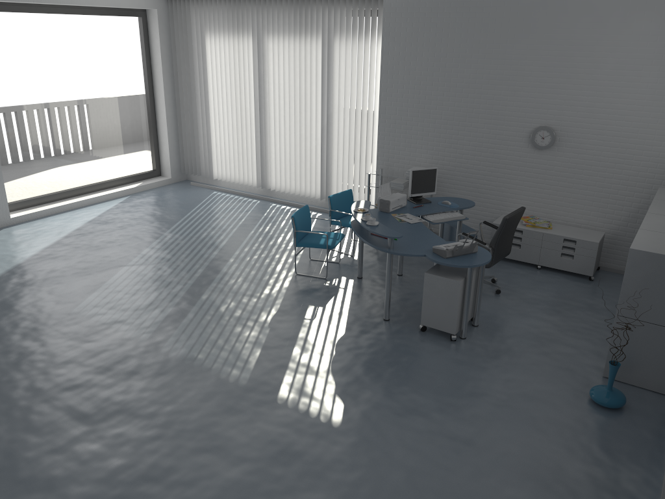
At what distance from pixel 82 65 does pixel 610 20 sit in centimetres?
746

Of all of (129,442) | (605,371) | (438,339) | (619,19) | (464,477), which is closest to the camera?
(464,477)

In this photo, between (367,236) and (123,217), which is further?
(123,217)

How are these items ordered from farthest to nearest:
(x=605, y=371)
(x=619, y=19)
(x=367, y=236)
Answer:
(x=619, y=19) → (x=367, y=236) → (x=605, y=371)

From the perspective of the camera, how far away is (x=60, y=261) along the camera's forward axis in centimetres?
699

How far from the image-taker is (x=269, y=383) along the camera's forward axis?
4.64 metres

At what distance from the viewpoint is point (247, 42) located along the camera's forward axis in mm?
8994

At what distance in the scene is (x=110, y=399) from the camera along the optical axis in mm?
4402

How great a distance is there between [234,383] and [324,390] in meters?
0.73

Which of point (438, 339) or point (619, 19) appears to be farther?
point (619, 19)

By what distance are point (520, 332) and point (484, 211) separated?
8.27ft

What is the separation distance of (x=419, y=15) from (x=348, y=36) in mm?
1148

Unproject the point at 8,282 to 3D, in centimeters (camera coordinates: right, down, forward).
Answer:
(-360, 36, 639)

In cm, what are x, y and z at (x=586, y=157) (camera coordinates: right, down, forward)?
(298, -108, 676)

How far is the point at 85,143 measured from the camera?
9.32 meters

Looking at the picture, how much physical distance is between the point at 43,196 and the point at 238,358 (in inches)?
219

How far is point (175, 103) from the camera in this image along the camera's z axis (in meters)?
10.3

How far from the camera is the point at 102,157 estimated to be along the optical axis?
31.7 feet

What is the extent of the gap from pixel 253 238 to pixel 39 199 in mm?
3569

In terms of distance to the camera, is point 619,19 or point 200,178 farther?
point 200,178

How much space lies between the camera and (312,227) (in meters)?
8.37

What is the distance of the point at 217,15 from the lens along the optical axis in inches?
365

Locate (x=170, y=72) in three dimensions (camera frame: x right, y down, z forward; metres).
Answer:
(-2.83, -3.09, 10.06)
